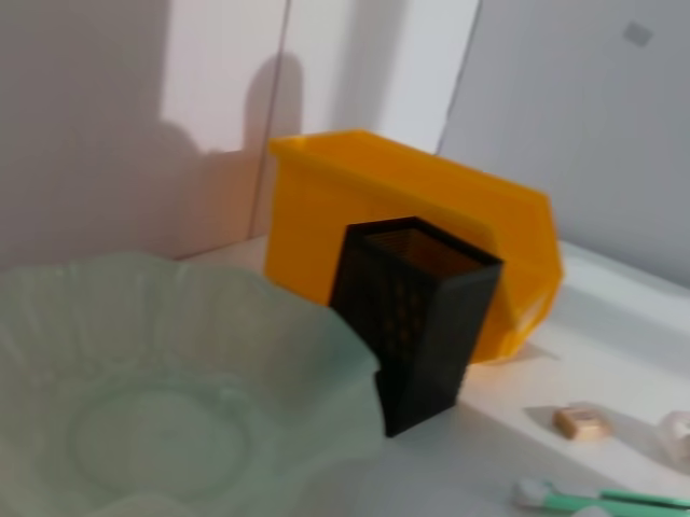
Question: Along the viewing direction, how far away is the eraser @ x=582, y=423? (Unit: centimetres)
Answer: Somewhere near 43.1 cm.

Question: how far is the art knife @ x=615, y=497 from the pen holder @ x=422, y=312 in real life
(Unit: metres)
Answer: About 0.152 m, straight-line.

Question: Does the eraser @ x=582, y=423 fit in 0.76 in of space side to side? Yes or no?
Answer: no

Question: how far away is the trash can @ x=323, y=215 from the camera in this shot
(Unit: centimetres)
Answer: Somewhere near 49.4 cm.

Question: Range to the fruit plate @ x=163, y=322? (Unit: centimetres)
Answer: Close to 40.4 cm.

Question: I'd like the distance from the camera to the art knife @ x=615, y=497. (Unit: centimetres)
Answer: 37.2 cm.

